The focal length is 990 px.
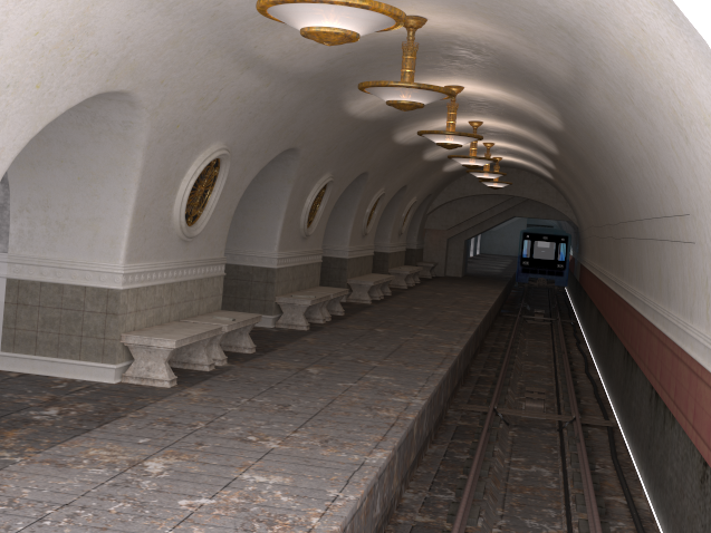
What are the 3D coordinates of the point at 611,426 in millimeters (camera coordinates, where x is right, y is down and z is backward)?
(3912, 2449, -15181)

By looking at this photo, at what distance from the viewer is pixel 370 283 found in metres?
22.1

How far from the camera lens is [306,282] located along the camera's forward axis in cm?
1833

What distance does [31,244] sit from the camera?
411 inches

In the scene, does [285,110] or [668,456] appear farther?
[285,110]

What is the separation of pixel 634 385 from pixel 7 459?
375 inches

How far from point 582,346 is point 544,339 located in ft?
6.77

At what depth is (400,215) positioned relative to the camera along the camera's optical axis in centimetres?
2850

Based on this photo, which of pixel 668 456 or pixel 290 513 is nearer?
pixel 290 513

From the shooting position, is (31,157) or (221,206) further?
(221,206)

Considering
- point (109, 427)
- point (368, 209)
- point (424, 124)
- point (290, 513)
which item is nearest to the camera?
point (290, 513)

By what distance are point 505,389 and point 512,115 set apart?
488 cm

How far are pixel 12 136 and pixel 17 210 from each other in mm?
3113

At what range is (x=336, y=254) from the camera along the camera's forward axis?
22.1 metres

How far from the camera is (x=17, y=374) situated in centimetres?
1038

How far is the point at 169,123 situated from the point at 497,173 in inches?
590

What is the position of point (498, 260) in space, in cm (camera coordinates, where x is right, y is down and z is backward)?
(851, -37, -5882)

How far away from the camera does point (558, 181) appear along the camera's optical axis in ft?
91.8

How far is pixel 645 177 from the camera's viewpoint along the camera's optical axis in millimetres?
10181

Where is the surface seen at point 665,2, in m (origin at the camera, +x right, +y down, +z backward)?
(1.64, -1.40, -5.17)

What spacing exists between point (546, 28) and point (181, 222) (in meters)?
4.97

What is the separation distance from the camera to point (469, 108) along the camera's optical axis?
57.6ft

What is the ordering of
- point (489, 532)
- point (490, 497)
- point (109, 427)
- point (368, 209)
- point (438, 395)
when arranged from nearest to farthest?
point (109, 427) → point (489, 532) → point (490, 497) → point (438, 395) → point (368, 209)
